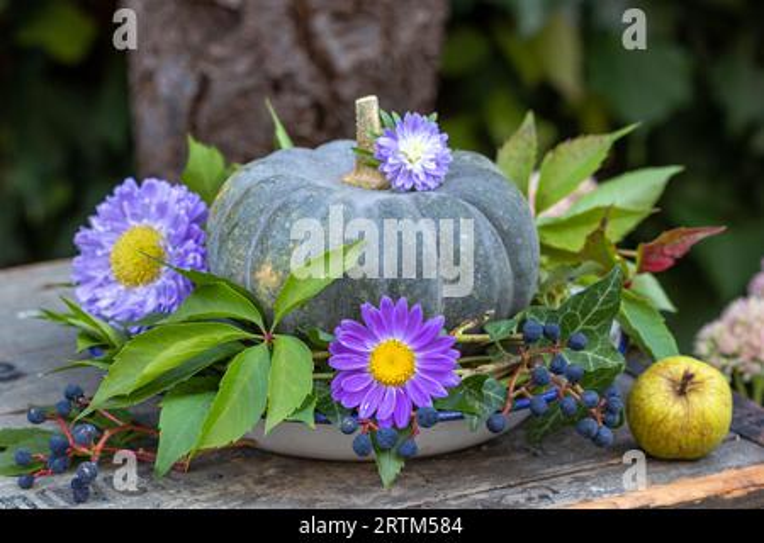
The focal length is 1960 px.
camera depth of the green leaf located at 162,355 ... 39 in.
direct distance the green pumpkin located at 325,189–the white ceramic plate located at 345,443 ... 5 in.
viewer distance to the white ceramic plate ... 40 in.
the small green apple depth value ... 40 in.
